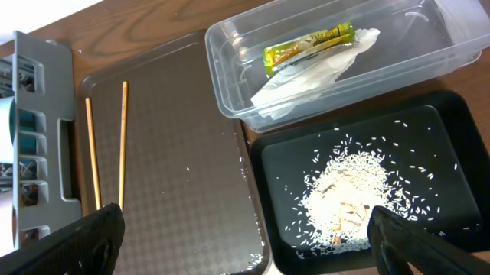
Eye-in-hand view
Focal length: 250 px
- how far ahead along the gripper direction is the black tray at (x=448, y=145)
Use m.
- 0.217 meters.
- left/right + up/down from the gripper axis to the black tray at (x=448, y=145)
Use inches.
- 10.5 inches right, 2.9 inches down.
